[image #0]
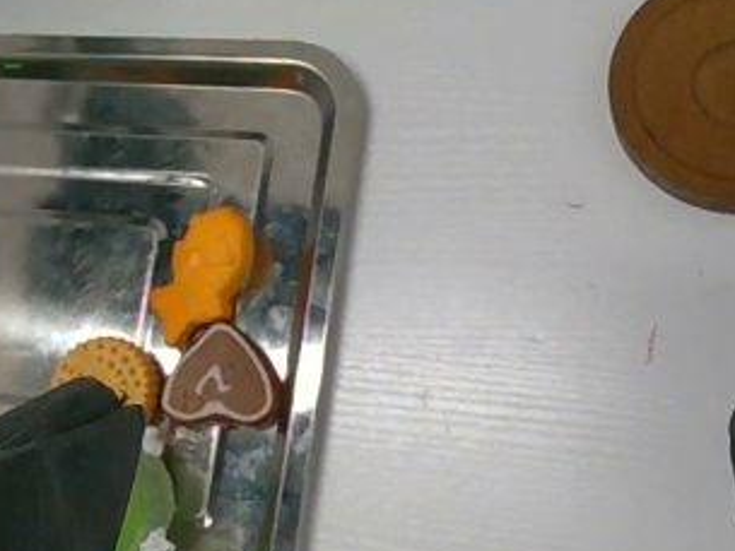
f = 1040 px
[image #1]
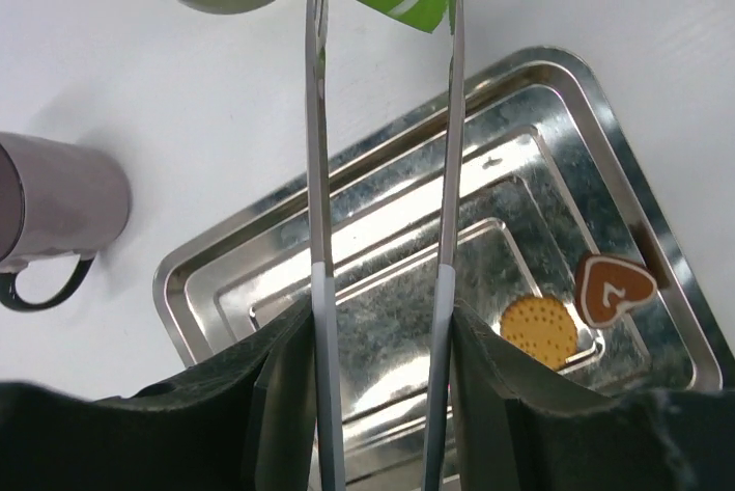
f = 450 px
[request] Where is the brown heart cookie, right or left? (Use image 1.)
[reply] right
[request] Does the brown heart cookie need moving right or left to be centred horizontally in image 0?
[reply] right
